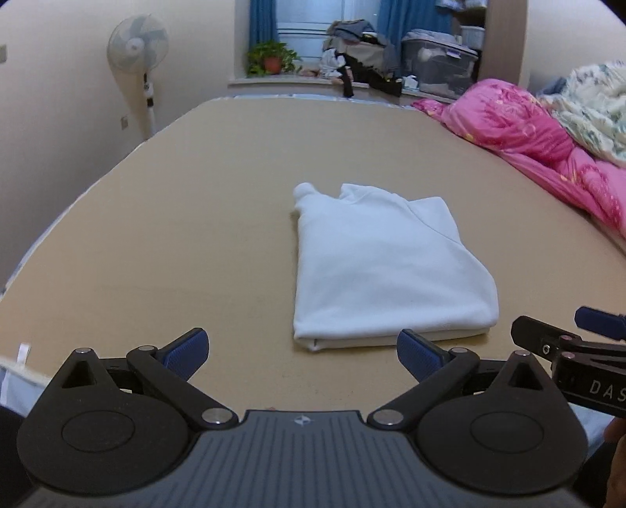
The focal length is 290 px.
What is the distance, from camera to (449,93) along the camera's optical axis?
6.028ft

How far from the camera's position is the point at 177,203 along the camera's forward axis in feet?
1.737

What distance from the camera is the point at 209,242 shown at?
436mm

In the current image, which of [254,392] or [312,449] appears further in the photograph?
[254,392]

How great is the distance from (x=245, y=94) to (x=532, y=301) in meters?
2.153

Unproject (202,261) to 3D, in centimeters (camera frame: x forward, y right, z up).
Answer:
(40.1, -14.2, -0.1)

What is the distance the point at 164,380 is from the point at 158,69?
92.76 inches

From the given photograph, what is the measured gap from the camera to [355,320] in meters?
0.295

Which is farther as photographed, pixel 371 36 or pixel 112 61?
pixel 371 36

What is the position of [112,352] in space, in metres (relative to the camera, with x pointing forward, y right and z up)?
(0.273, -0.219, -0.105)

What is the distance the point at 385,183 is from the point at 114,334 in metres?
0.589

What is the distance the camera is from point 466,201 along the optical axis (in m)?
0.595

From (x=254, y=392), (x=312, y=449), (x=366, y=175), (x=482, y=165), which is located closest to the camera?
(x=312, y=449)

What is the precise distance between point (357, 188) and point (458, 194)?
32.2 centimetres

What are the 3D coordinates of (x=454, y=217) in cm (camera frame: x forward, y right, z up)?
(53.4, 30.8, 8.7)

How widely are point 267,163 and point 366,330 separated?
1.701ft

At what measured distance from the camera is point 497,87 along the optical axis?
100.5cm

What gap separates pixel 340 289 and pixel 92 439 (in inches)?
11.23

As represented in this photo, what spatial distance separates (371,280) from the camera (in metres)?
0.316

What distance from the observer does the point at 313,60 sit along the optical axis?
2.040m

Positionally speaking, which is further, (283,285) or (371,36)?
(371,36)

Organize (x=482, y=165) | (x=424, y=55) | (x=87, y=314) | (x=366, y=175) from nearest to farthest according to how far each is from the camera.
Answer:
(x=87, y=314) < (x=366, y=175) < (x=482, y=165) < (x=424, y=55)

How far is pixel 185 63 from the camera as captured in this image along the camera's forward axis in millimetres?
1655
